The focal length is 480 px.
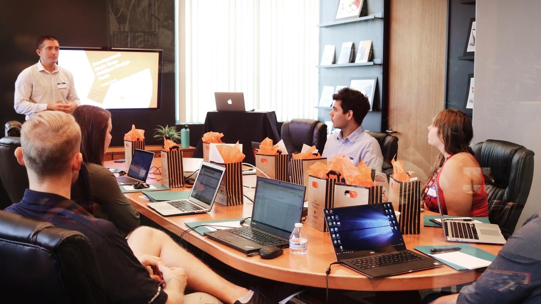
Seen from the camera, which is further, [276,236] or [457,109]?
[457,109]

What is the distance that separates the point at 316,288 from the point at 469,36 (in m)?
2.62

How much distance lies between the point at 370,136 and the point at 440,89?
44.9 inches

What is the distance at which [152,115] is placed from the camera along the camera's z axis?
5.95 metres

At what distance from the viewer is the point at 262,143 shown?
9.79 ft

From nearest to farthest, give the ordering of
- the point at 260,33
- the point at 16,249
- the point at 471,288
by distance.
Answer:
the point at 16,249, the point at 471,288, the point at 260,33

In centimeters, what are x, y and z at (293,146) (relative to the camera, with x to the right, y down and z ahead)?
(21, -5, 425)

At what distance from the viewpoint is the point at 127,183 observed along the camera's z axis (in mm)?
3223

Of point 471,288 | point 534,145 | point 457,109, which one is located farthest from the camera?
point 457,109

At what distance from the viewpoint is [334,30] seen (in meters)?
5.98

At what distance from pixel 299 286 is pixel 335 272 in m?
0.31

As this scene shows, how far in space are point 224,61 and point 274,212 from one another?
4.58 meters

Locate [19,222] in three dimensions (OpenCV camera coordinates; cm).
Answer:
(-56, 16, 105)

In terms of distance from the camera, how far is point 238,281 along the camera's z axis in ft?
6.75

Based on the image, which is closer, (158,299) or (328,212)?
(158,299)

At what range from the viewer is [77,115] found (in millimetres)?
2494

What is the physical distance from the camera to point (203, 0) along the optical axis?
20.2 feet

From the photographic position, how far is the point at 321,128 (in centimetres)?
426

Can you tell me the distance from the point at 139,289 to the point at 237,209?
112cm

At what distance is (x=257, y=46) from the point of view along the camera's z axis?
648cm

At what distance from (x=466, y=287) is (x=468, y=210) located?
107 cm

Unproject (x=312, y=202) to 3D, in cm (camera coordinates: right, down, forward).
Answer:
(19, 23, 218)

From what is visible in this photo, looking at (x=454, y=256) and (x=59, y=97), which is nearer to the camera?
(x=454, y=256)
